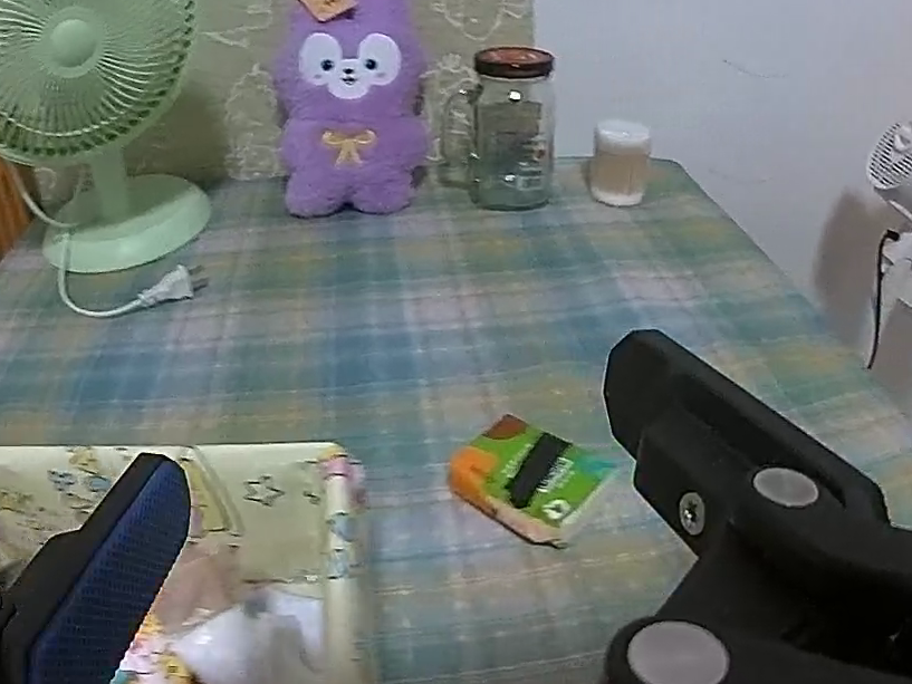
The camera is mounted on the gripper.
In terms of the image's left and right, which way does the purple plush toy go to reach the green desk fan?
Left

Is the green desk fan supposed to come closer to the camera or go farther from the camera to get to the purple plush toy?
Farther

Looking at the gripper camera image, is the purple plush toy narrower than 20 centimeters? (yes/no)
Yes

